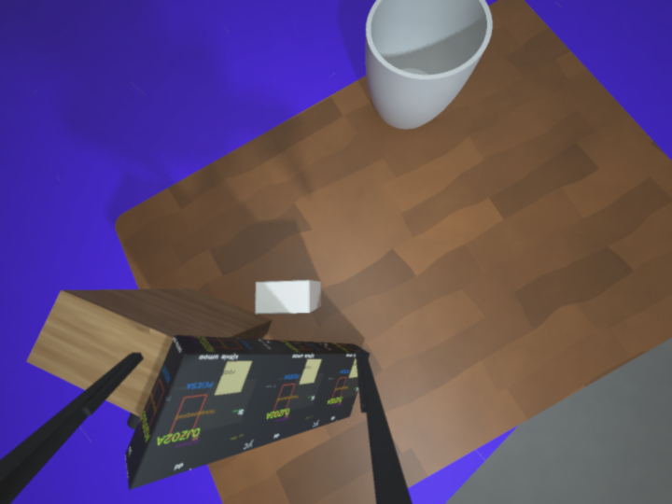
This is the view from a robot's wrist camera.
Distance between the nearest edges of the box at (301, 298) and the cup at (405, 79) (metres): 0.16
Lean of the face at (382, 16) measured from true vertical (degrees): 1
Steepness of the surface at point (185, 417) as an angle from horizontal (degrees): 53
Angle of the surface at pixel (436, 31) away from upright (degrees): 7
